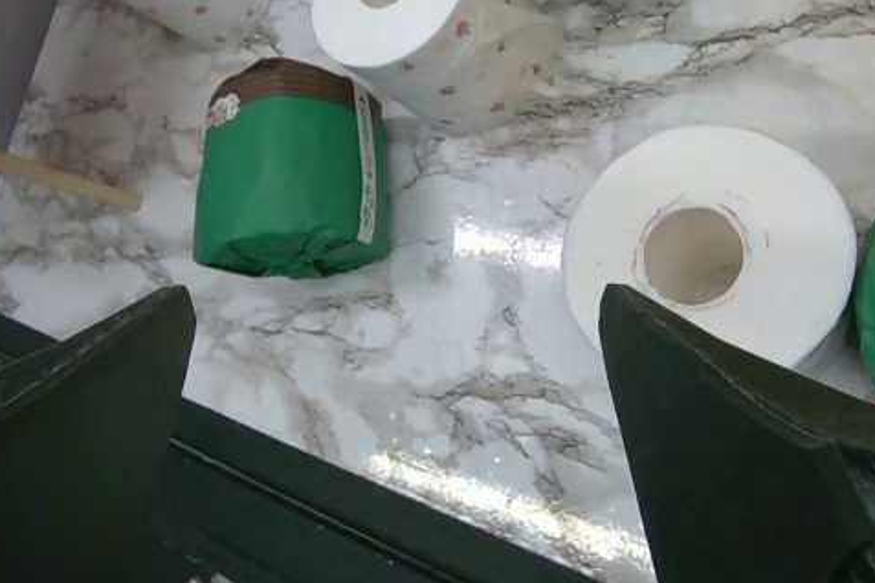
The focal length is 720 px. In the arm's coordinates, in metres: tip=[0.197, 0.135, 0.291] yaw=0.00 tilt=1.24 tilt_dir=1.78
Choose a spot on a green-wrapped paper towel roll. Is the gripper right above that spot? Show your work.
Green-wrapped paper towel roll: pixel (292, 193)
Going straight down, the gripper lands at: (682, 385)
Error right in the image ≈ -0.186 m
Error up in the image ≈ 0.112 m
Image right, in the arm's axes = (cos(yaw), sin(yaw)) = (cos(0.00), sin(0.00)) = (1.000, 0.000)
Image up, in the arm's axes = (-sin(yaw), cos(yaw)) = (0.000, 1.000)
Move = error right · image right + error up · image up = -0.186 · (1.000, 0.000) + 0.112 · (0.000, 1.000) = (-0.186, 0.112) m
Goal = tip + move = (0.197, 0.135) + (-0.186, 0.112) = (0.011, 0.247) m
Length of the move = √((-0.186)² + 0.112²) = 0.217 m
Lined up (within 0.02 m)? 0.217 ≥ 0.02, so no
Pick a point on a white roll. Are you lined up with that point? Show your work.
White roll: pixel (422, 11)
Going straight down, the gripper lands at: (682, 385)
Error right in the image ≈ -0.086 m
Error up in the image ≈ 0.189 m
Image right, in the arm's axes = (cos(yaw), sin(yaw)) = (cos(0.00), sin(0.00)) = (1.000, 0.000)
Image up, in the arm's axes = (-sin(yaw), cos(yaw)) = (0.000, 1.000)
Move = error right · image right + error up · image up = -0.086 · (1.000, 0.000) + 0.189 · (0.000, 1.000) = (-0.086, 0.189) m
Goal = tip + move = (0.197, 0.135) + (-0.086, 0.189) = (0.111, 0.324) m
Length of the move = √((-0.086)² + 0.189²) = 0.208 m
Lined up (within 0.02 m)? 0.208 ≥ 0.02, so no
